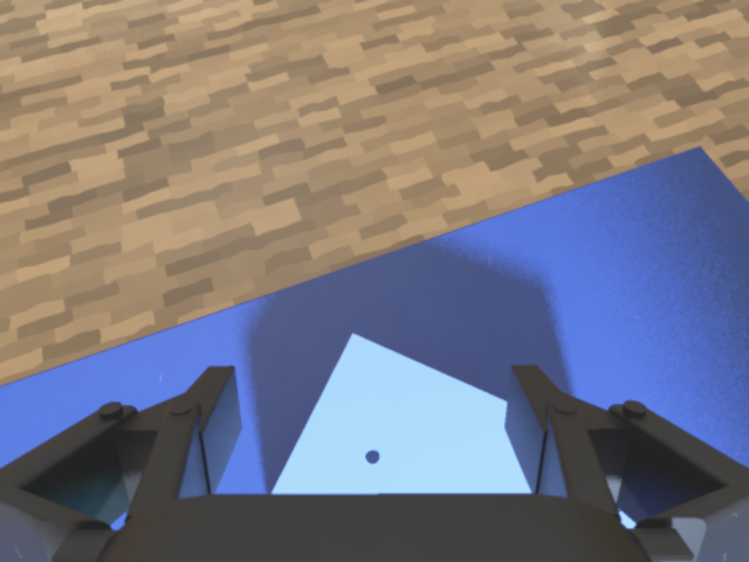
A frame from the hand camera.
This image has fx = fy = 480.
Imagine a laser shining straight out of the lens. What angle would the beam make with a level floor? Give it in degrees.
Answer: 65
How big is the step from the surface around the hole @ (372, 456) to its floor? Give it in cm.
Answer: 0.6
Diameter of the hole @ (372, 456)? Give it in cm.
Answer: 0.7
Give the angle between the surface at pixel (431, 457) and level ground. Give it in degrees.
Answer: 0
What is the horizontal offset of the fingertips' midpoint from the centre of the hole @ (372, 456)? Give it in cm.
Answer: 0.5
